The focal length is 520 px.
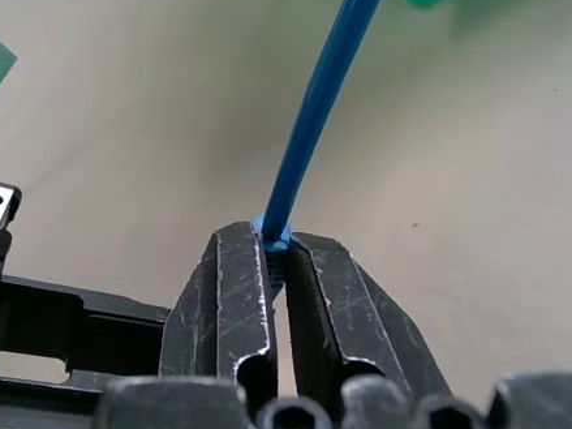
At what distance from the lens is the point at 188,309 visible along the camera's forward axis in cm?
7.2

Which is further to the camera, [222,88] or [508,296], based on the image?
[222,88]

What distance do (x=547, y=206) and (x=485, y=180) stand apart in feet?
0.058

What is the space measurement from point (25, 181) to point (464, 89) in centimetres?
18.5

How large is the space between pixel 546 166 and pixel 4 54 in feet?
0.455

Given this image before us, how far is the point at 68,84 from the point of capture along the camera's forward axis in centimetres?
24.9

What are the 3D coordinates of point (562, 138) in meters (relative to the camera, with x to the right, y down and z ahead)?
(0.077, -0.021, 0.154)

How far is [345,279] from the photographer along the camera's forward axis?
3.15 inches

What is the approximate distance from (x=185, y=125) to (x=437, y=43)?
0.097m

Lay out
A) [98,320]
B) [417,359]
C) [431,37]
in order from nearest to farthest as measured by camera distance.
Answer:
[417,359] < [98,320] < [431,37]

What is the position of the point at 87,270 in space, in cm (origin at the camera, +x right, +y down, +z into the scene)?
(-7.5, 2.1, 18.8)

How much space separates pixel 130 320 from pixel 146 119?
113 mm

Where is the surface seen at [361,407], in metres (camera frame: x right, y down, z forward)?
(0.007, 0.018, 0.048)

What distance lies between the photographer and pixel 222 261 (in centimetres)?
8.2

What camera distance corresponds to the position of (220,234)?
0.090 metres

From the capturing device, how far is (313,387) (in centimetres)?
7.2

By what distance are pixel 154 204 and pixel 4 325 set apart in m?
0.082

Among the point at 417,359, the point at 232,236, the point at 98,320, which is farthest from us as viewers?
the point at 98,320

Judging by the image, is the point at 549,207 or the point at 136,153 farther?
the point at 136,153

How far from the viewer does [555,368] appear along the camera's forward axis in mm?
129

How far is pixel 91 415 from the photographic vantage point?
105mm

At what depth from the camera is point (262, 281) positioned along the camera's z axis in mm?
77
